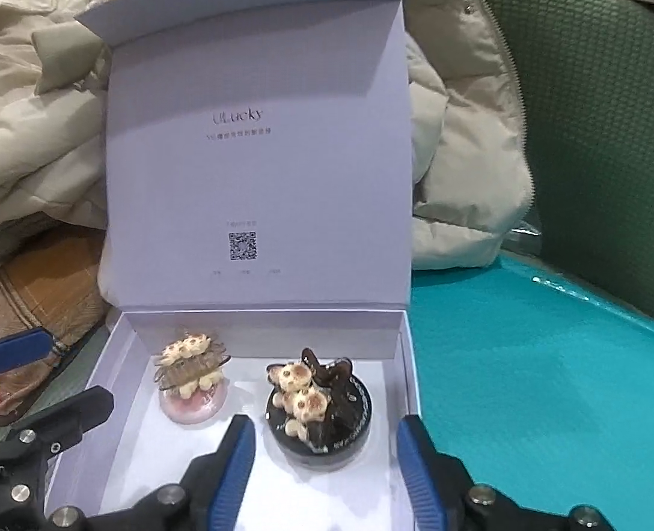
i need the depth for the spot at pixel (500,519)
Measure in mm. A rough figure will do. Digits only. 61
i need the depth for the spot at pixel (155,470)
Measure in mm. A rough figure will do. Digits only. 213
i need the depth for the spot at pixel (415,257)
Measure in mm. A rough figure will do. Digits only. 324
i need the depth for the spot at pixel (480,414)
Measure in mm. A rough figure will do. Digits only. 238
